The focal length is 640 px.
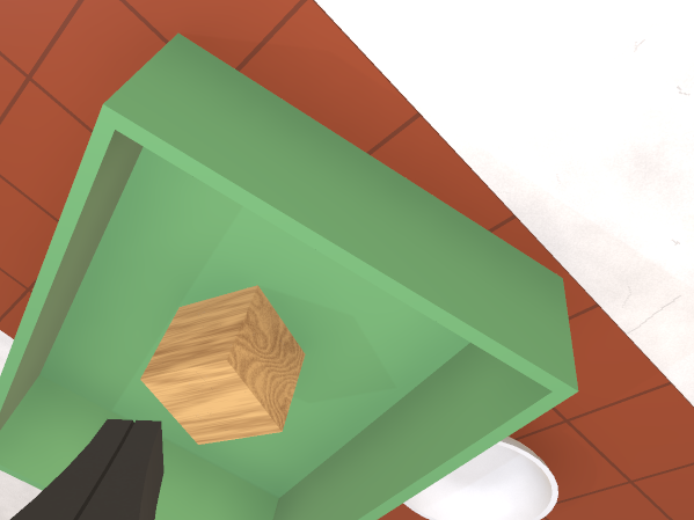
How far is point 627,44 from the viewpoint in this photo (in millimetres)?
218

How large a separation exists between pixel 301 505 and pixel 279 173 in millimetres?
242

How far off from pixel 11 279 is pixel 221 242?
0.135 m

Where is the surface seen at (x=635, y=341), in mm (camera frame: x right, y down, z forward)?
(128, 36, 296)

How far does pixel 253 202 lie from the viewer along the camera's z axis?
0.204 metres

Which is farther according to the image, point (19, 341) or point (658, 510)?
point (658, 510)

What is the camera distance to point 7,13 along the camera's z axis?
9.61 inches

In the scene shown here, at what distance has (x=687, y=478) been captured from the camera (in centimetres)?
34.5

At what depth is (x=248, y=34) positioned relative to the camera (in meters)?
0.234

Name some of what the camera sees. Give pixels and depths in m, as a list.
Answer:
- cube [226, 367]: 0.273 m
- bin [356, 339]: 0.319 m
- bowl [491, 491]: 0.374 m

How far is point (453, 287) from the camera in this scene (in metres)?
0.230

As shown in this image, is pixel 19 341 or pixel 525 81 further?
pixel 19 341

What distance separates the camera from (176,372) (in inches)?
11.06

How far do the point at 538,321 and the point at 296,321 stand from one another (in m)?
0.121

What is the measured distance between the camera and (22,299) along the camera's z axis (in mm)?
349

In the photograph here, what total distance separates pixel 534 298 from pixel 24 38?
0.745 feet

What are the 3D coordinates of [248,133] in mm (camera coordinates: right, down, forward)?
(-34, -44, 221)
